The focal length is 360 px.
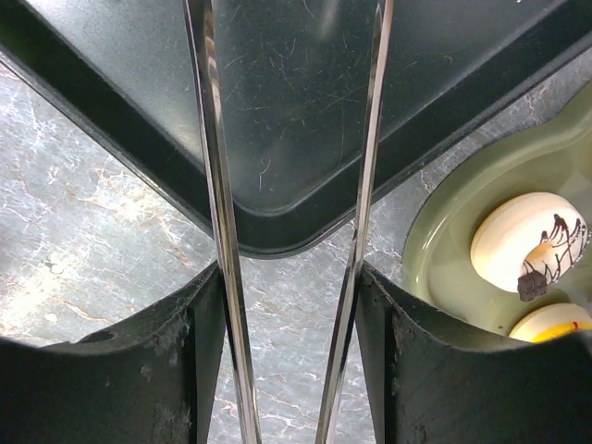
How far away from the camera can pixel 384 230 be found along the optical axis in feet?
0.762

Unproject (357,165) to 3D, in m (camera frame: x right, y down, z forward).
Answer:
(0.035, -0.032, 0.201)

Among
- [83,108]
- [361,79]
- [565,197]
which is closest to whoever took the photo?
[83,108]

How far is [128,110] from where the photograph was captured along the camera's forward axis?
0.551ft

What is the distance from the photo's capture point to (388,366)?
0.092 metres

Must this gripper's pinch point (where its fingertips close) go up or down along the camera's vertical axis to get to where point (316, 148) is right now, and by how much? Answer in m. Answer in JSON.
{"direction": "up", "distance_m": 0.058}

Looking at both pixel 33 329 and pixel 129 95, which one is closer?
pixel 129 95

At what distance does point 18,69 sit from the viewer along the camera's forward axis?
5.35 inches

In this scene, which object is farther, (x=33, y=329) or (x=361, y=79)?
(x=33, y=329)

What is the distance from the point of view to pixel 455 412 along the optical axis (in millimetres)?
60

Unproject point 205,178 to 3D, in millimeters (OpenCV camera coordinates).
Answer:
(-47, -23, 192)

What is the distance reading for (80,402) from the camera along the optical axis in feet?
0.166

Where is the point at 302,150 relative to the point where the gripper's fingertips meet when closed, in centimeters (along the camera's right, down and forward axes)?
(0.6, -5.7, 4.5)

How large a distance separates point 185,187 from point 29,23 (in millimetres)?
89

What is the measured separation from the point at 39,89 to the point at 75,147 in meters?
0.041

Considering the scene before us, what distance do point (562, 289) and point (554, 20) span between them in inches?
7.86

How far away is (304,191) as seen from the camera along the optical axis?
0.680 feet

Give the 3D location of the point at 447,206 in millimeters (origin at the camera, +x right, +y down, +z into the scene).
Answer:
(89, -10, 212)

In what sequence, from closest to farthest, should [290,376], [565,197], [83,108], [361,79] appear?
[83,108] → [361,79] → [565,197] → [290,376]

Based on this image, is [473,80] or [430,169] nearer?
[473,80]

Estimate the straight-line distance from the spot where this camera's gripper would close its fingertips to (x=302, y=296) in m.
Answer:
0.108

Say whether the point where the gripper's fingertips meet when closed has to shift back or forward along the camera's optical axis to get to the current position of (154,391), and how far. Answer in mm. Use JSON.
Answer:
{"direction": "back", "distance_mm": 82}

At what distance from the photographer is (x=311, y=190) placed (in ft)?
0.682

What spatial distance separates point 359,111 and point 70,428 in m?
0.175

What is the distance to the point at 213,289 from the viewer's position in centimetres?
11.8

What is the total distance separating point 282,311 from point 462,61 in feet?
0.614

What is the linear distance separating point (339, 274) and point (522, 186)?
12.5cm
